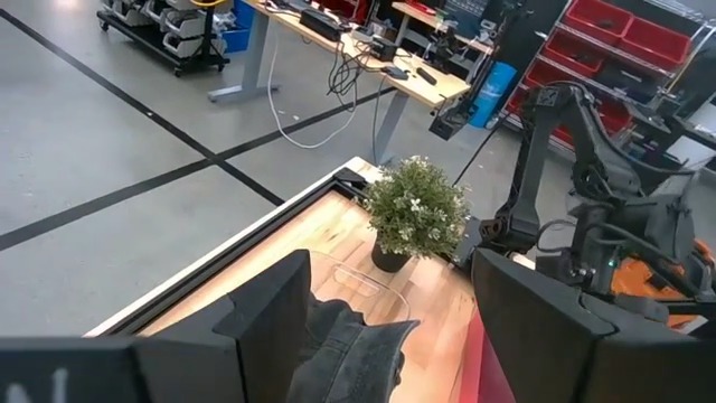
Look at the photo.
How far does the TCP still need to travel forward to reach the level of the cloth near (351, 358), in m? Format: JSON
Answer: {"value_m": 0.205}
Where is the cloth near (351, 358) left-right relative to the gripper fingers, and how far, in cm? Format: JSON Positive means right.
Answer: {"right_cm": -2.1}
